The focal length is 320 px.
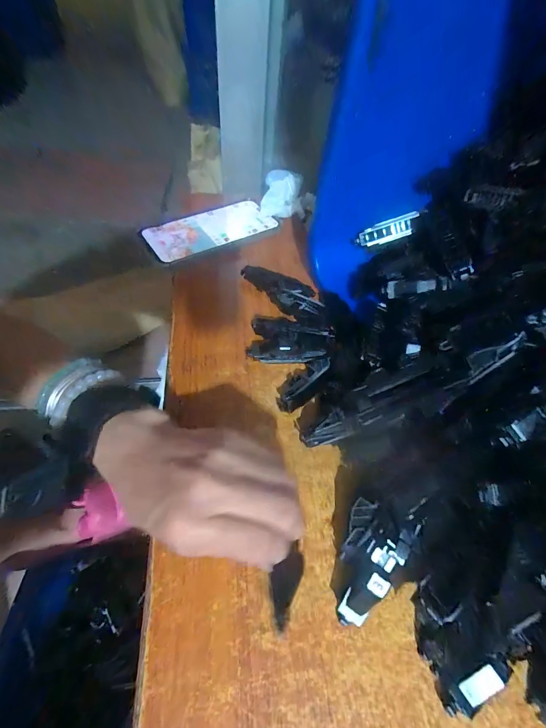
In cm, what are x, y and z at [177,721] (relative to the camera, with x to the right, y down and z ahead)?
(-4.7, 17.6, 15.8)

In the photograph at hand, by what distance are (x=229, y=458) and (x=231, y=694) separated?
0.12 metres

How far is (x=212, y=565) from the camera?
0.639ft

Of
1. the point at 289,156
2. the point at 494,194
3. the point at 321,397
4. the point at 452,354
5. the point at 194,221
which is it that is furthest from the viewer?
the point at 289,156

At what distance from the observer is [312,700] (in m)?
0.17

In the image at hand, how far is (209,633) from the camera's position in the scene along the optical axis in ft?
0.58

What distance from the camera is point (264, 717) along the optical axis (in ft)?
0.53

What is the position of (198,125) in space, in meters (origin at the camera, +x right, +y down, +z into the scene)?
(-0.113, -0.362, 0.486)

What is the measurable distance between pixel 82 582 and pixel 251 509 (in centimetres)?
49.9

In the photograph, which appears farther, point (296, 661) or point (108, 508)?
point (108, 508)

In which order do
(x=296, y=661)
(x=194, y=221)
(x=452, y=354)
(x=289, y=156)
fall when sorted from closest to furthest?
1. (x=296, y=661)
2. (x=452, y=354)
3. (x=194, y=221)
4. (x=289, y=156)

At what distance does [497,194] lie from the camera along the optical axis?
0.981ft

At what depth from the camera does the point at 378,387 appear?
0.794ft

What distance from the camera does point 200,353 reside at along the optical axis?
0.959 feet

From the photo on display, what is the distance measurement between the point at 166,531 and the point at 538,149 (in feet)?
1.34

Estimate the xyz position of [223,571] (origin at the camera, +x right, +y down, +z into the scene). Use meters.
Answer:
(-0.030, 0.126, 0.194)

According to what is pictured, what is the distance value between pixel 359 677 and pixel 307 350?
221 millimetres

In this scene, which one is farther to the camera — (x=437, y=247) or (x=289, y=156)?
(x=289, y=156)

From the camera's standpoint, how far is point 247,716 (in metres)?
0.16

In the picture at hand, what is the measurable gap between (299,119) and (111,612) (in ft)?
2.88

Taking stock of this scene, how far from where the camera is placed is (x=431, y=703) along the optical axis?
0.17 m

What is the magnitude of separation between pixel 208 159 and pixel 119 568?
67.3cm

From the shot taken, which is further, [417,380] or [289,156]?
[289,156]
